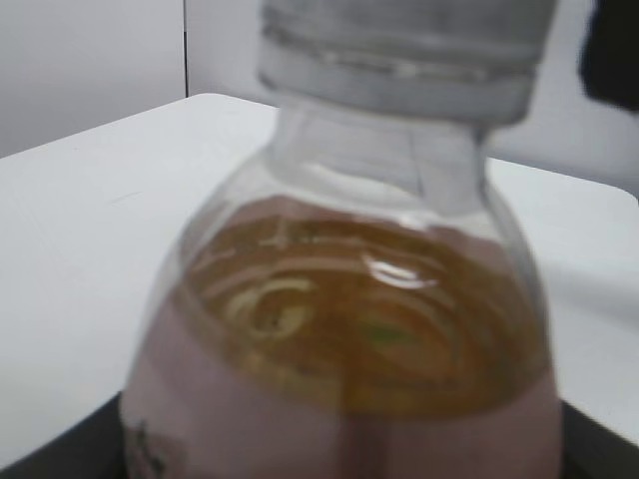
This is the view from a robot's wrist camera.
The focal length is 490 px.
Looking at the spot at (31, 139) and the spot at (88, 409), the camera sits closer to the spot at (88, 409).
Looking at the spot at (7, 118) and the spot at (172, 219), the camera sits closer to the spot at (172, 219).
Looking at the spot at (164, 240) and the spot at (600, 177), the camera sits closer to the spot at (164, 240).
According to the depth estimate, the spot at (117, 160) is 50.2 cm from the camera.
